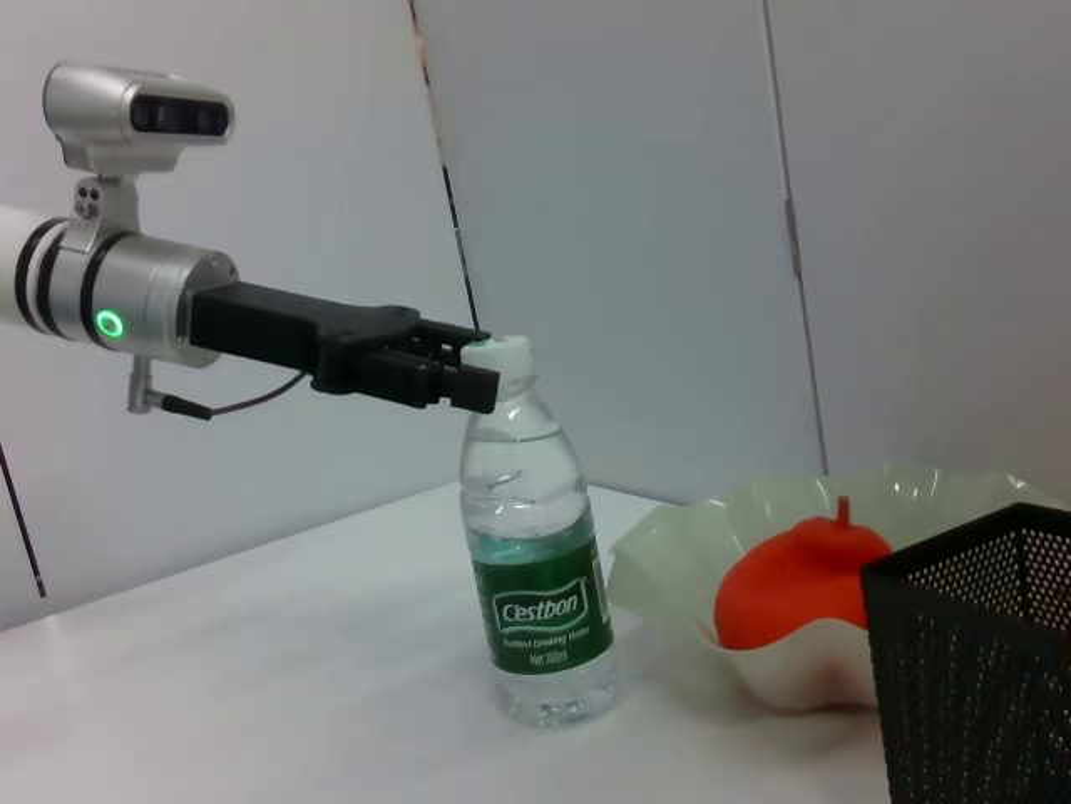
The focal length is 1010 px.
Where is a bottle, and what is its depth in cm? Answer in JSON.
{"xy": [526, 510], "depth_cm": 45.1}
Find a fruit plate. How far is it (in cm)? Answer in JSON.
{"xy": [675, 560], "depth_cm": 54.3}
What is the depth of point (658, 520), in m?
0.557
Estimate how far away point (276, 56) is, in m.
0.840
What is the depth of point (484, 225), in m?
0.894
